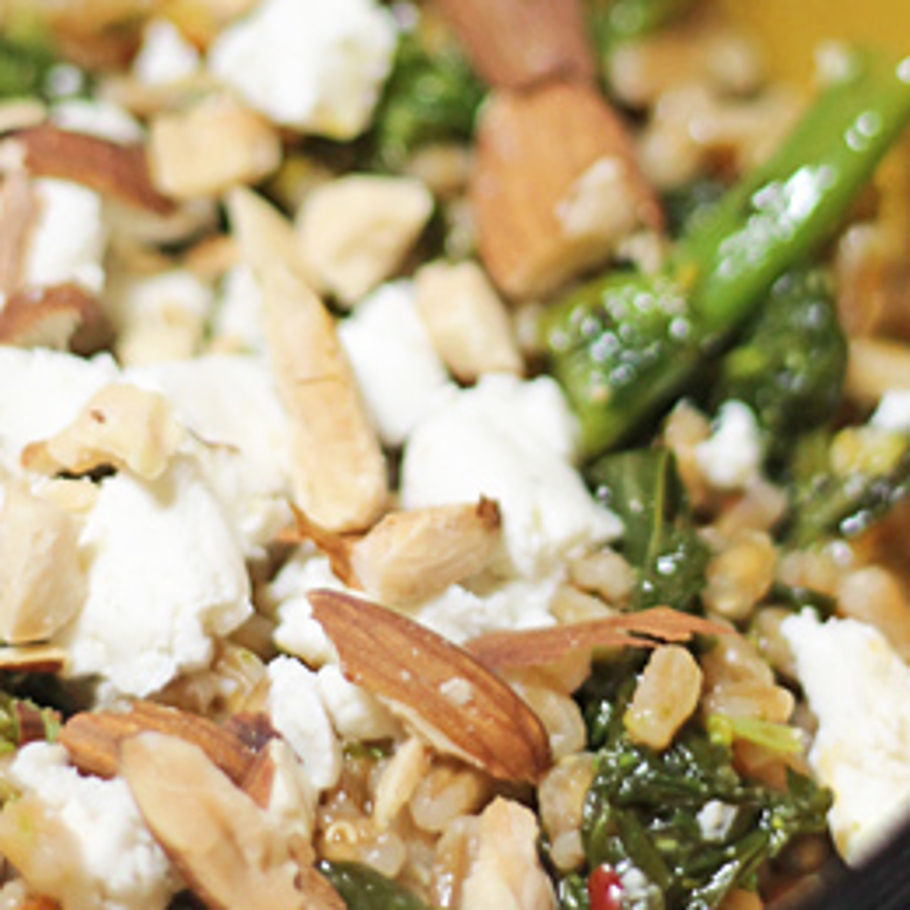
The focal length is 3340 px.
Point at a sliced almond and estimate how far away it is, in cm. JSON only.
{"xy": [313, 386], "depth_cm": 25.4}
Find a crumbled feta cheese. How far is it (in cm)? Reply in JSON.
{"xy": [876, 729], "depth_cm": 24.1}
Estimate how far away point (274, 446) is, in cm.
25.4
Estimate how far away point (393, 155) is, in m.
0.28
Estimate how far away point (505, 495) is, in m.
0.25
